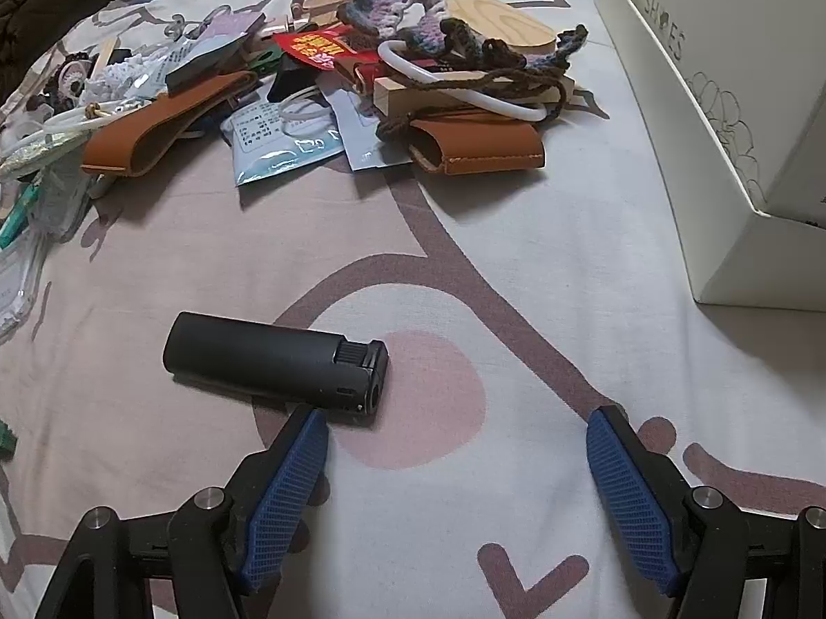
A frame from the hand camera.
Would it be false to say the white shoebox is to the left of the brown leather pouch from the camera's view? -> yes
Which would a lidar pulse from the camera bounce back from later: the brown leather pouch or the white shoebox? -> the brown leather pouch
To line the white shoebox up horizontally with the brown leather pouch in the image, which way should it not slide, right or left? -> right
Is the black lighter less or more of a hazard to an arm working on the left side of the view than to one on the right? -> more
A laser rangefinder at the camera fires one pulse that strikes both the brown leather pouch and the white shoebox. Does the reflection off the brown leather pouch come back later? -> yes
